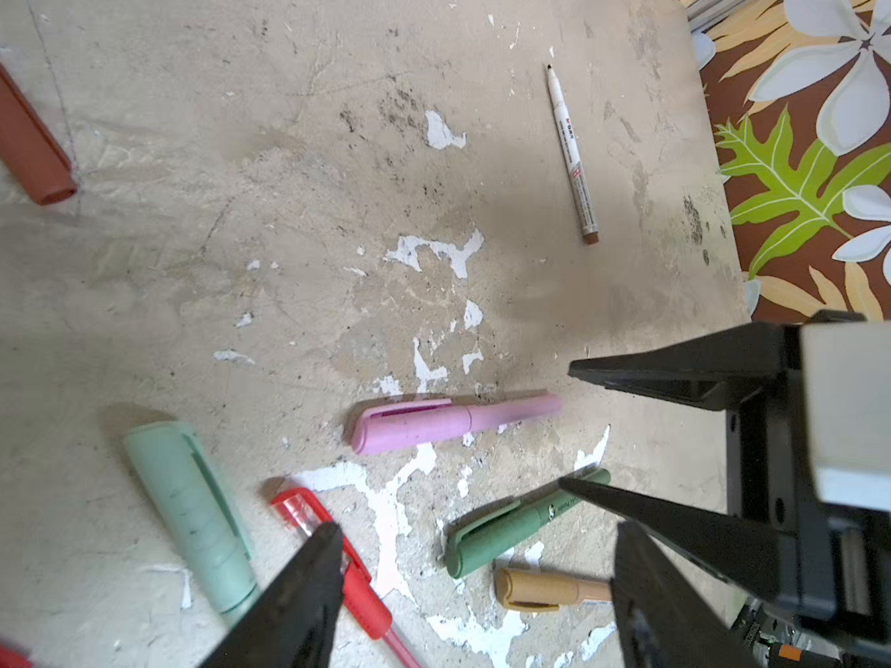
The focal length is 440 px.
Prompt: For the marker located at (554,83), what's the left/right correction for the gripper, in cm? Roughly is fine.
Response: 6 cm right.

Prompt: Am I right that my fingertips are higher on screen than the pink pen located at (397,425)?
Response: No.

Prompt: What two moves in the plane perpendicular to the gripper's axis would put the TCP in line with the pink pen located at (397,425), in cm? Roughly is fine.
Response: 3 cm left / 4 cm down.

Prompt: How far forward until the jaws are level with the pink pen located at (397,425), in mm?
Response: About 79 mm.

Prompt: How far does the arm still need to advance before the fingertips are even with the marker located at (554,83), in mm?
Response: About 305 mm.

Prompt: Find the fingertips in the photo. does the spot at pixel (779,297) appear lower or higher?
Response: Higher.

